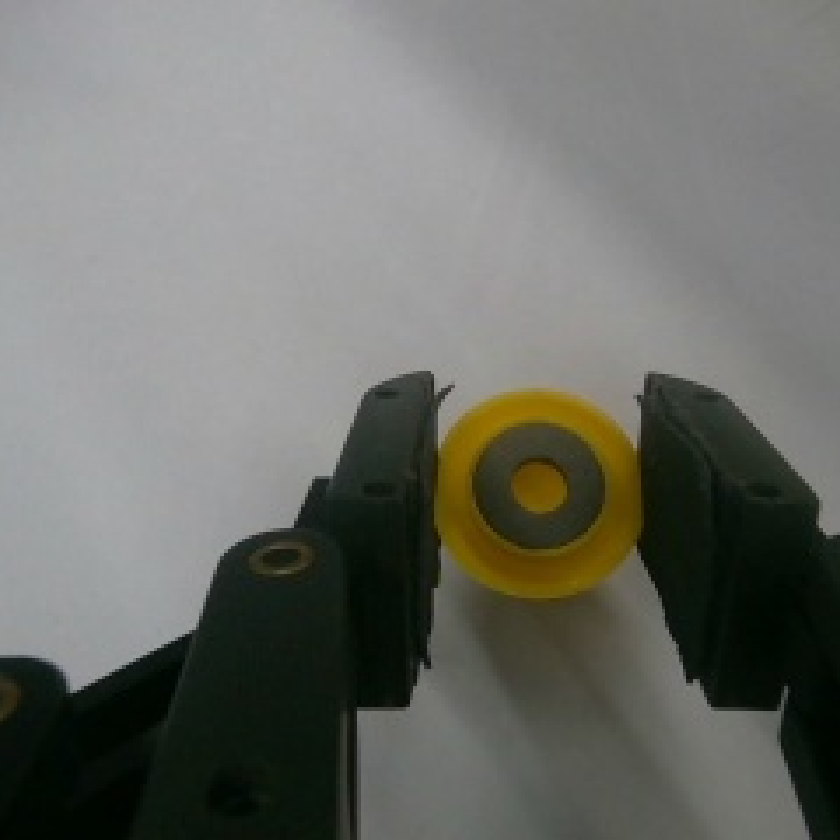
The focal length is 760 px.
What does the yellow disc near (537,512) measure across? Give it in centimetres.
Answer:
2.3 centimetres.
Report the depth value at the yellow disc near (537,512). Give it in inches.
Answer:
3.4 inches.
